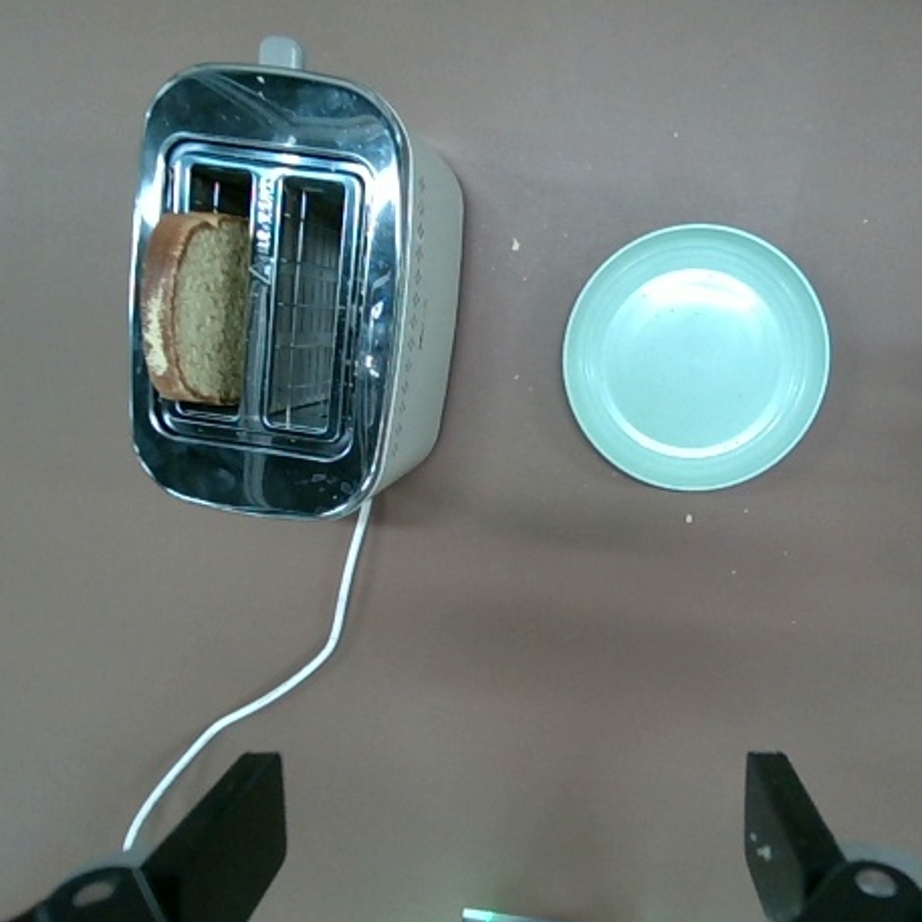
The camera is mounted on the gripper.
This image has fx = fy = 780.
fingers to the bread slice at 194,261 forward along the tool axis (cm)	25.7
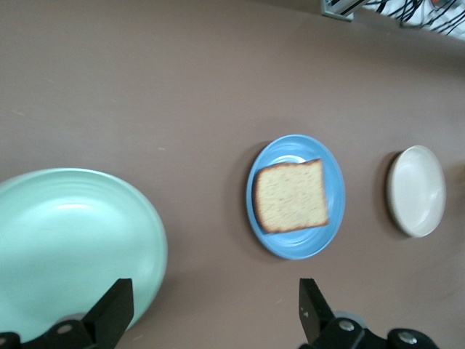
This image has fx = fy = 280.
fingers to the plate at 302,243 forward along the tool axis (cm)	29.2
